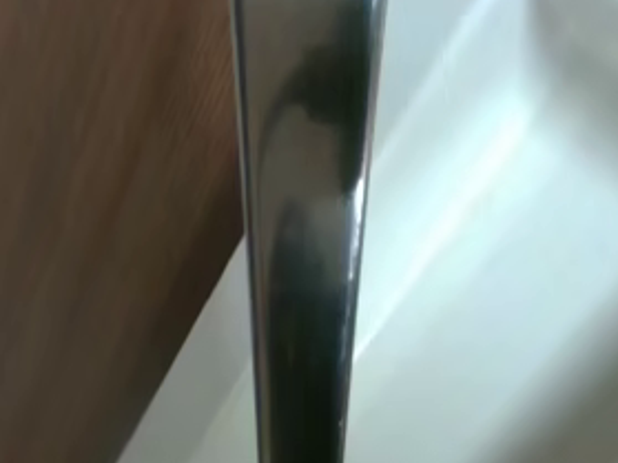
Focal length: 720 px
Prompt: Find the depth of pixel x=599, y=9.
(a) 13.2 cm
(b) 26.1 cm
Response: (a)

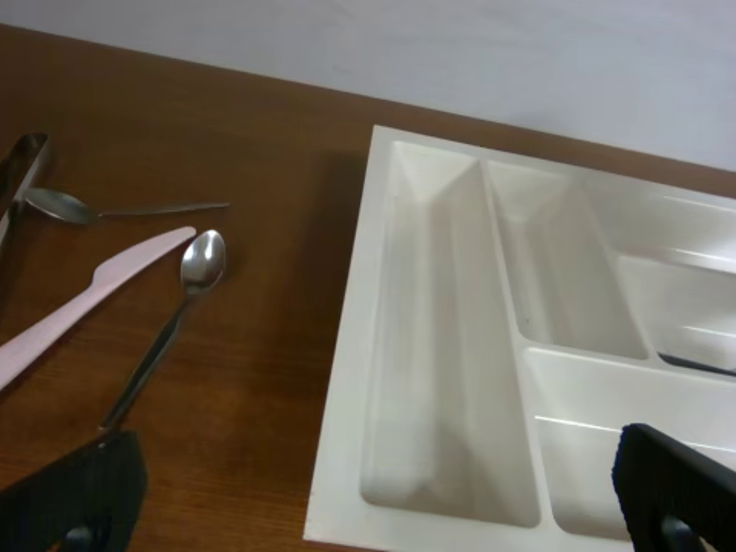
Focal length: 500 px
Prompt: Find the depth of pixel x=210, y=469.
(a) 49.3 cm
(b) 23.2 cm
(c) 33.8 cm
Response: (b)

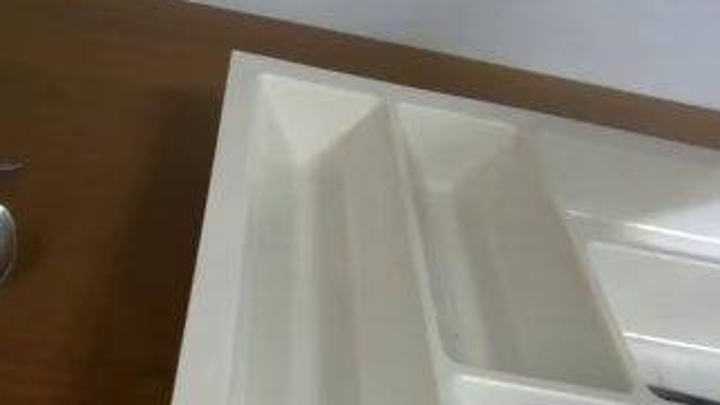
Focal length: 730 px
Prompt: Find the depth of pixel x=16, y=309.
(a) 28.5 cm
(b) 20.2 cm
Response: (a)

